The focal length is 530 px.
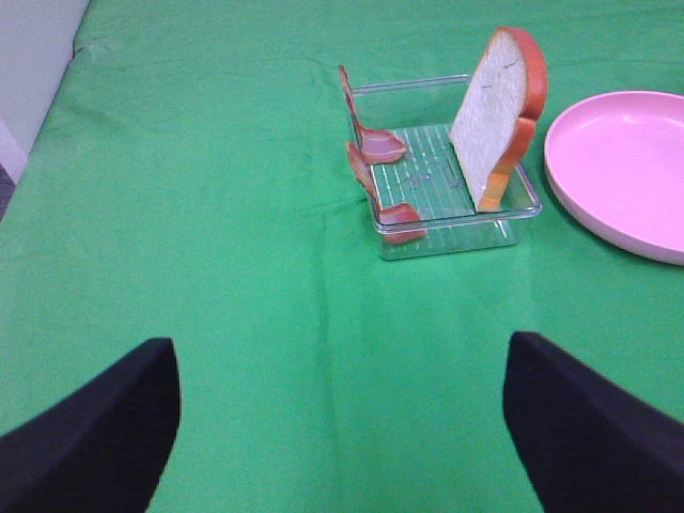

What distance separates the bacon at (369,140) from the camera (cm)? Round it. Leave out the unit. 54
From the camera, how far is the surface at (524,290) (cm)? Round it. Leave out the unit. 42
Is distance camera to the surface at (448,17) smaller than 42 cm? no
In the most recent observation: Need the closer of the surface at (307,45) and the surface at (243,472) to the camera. surface at (243,472)
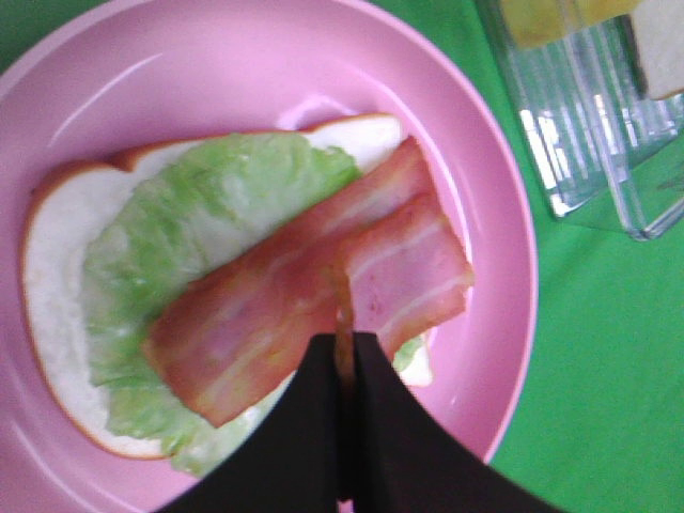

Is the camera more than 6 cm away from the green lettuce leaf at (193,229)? yes
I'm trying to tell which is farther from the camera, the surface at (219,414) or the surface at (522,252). surface at (522,252)
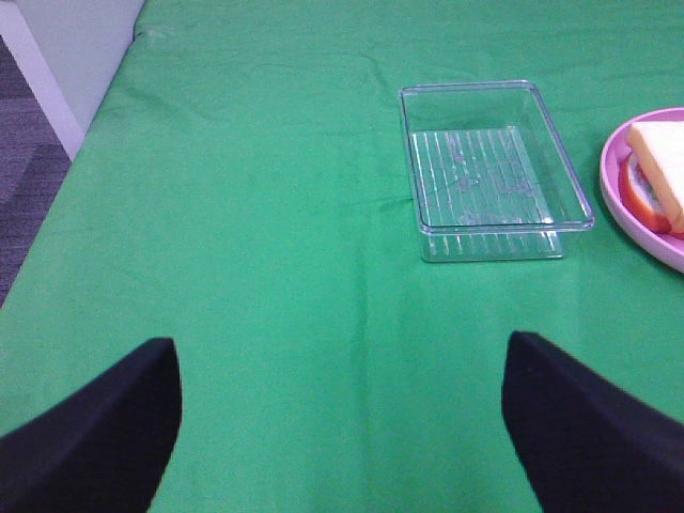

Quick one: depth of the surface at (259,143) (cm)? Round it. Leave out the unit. 55
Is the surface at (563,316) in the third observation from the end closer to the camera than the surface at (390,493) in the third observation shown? no
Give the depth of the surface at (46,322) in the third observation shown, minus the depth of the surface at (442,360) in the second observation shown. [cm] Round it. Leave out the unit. 19
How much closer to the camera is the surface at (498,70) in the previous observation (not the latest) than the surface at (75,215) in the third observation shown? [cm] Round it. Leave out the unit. 24
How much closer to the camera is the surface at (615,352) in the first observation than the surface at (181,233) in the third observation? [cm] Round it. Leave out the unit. 9
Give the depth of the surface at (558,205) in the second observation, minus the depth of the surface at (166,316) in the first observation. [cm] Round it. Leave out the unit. -15
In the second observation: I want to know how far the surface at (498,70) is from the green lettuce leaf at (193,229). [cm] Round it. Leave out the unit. 17
